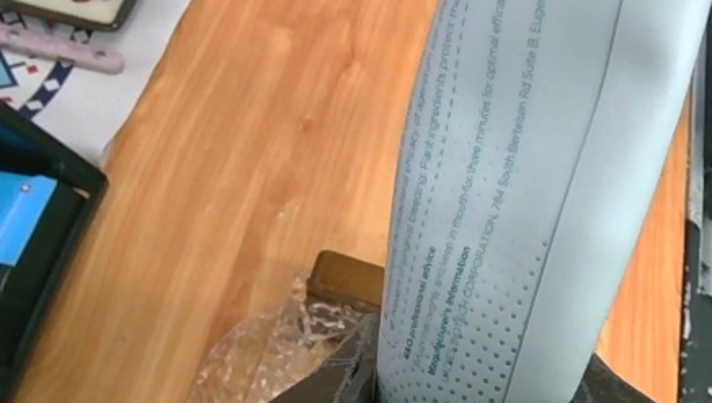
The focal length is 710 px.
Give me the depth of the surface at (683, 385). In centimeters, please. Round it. 40 cm
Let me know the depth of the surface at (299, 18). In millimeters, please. 489 mm
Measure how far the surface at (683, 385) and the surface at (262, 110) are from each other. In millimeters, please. 310 mm
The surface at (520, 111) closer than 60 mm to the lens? no
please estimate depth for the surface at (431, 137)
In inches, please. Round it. 4 in
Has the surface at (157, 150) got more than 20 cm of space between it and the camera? yes
